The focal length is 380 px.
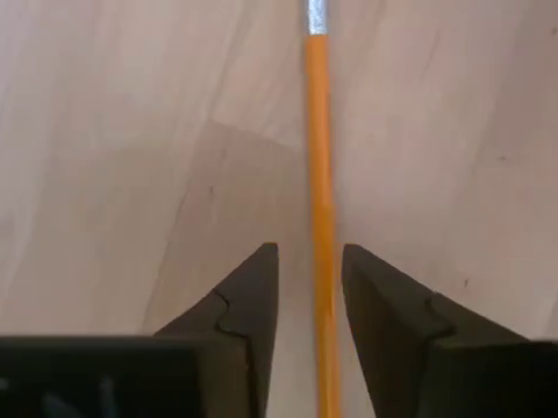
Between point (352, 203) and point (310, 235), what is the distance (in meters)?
0.019

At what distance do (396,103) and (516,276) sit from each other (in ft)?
0.252

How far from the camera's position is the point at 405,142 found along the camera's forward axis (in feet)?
0.438

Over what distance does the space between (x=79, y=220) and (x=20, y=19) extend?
2.81 inches

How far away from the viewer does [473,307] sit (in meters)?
0.138

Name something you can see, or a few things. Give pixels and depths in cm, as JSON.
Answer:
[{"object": "shaft", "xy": [319, 174], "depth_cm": 13.1}]

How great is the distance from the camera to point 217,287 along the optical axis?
77 millimetres

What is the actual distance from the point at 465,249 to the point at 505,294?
23mm

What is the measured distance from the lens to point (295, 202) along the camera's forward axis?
134mm

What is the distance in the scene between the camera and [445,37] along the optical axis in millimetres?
131

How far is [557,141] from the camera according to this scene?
135 millimetres

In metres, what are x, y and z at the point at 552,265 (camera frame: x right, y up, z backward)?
(0.100, -0.021, -0.139)

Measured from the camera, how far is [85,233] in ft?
0.431

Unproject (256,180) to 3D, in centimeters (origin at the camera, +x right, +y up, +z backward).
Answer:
(-0.8, 1.0, -13.3)

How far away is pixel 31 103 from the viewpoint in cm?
12.8
